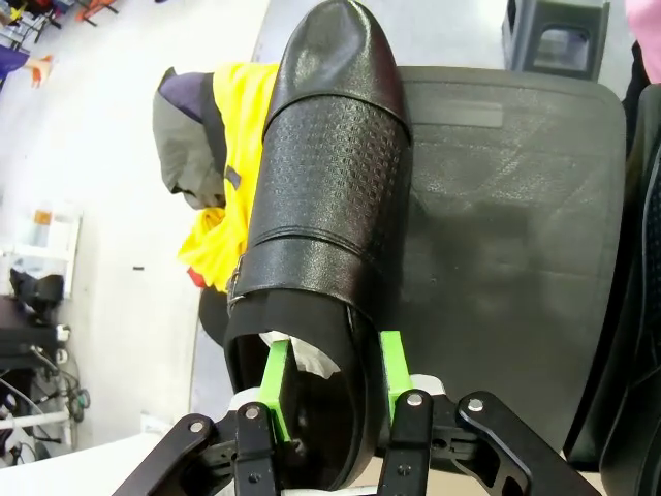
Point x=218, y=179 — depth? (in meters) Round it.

0.73 meters

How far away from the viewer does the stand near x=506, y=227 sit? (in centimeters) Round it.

19 centimeters

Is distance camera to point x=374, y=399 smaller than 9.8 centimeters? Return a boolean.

false

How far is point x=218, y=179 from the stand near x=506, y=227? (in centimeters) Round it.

65 centimeters

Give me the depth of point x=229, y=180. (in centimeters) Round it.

64 centimeters

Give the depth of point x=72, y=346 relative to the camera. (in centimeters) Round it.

188 centimeters

